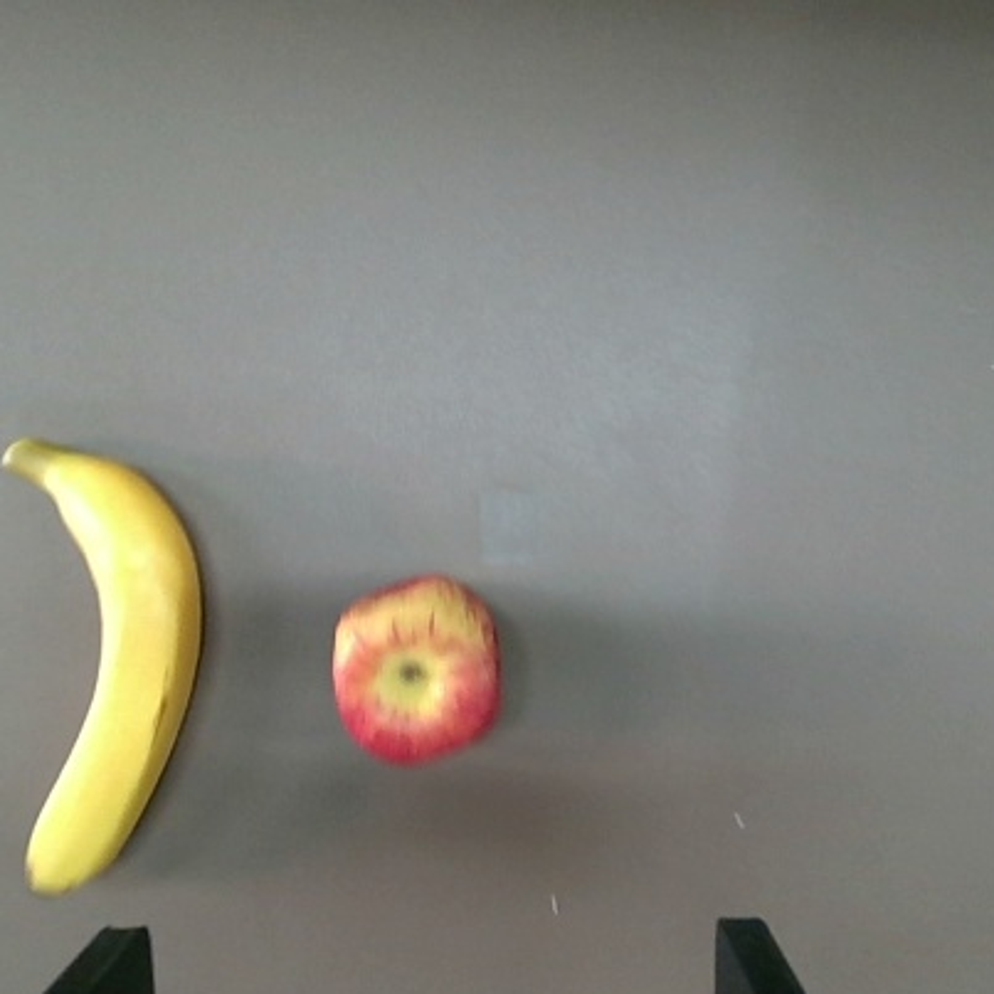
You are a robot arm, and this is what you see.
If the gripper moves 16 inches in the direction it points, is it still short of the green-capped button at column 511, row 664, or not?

Green-capped button not found.

Which direction, left or right, aligns the end effector with the banana at column 127, row 659?

Left.

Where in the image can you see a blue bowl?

Can't see any blue bowl.

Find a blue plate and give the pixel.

No blue plate visible.

Locate an apple and estimate the distance from the camera (inches).

column 415, row 674, 14.1 inches

